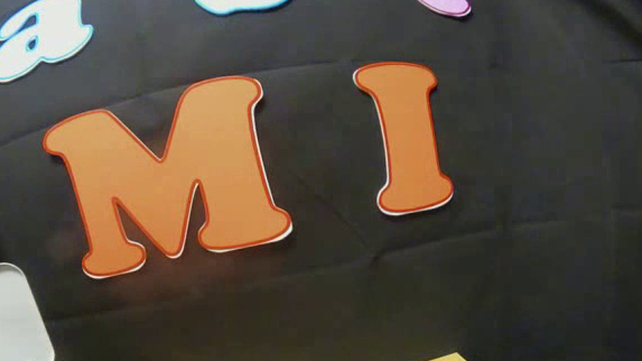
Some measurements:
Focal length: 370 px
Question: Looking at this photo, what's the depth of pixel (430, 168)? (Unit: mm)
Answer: 530 millimetres

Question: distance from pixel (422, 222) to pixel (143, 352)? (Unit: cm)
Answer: 49 centimetres

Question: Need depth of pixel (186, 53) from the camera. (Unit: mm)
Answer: 453 millimetres

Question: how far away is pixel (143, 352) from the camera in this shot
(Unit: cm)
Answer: 44 centimetres

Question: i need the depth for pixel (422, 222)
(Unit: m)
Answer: 0.53 metres

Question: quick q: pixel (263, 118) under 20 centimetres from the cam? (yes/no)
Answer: no

